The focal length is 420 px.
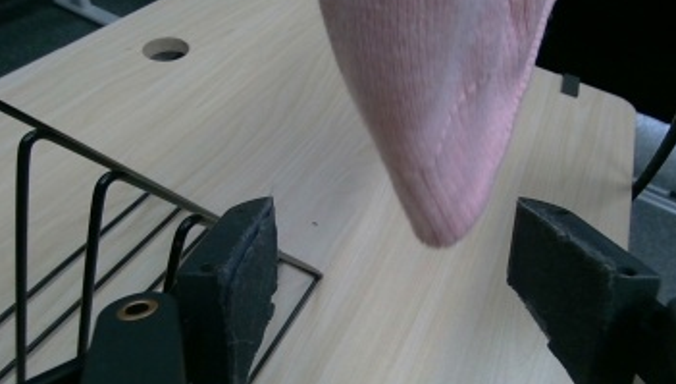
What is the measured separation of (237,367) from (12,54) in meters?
1.94

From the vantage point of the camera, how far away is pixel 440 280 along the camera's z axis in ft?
1.05

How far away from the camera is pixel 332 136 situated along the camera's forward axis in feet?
1.37

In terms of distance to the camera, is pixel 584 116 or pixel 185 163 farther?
pixel 584 116

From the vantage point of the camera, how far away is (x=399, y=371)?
275mm

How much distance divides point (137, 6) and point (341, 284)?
1.92 m

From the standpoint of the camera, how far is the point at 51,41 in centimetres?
162.3

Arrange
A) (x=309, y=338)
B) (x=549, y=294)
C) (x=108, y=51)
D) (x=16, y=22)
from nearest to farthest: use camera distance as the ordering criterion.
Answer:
(x=549, y=294) < (x=309, y=338) < (x=108, y=51) < (x=16, y=22)

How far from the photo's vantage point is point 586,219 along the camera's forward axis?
375mm

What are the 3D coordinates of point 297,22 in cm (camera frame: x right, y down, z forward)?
(-5.2, -22.0, 55.0)

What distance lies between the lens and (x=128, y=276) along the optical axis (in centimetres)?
30.3

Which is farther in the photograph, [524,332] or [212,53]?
[212,53]

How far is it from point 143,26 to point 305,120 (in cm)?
25.2

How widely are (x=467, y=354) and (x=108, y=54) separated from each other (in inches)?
18.47

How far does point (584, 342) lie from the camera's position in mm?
73

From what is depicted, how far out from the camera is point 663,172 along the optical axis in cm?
137.0

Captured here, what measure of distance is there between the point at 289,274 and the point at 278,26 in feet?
1.17

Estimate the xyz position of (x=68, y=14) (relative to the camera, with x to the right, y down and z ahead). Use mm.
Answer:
(-1085, -715, 1748)

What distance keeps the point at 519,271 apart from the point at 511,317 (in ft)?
0.78

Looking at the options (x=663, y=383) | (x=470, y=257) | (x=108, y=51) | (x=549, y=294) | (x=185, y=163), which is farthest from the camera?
(x=108, y=51)

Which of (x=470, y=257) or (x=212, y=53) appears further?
(x=212, y=53)

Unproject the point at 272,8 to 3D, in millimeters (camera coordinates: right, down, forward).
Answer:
(-86, -244, 566)

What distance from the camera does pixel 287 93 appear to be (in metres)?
0.45
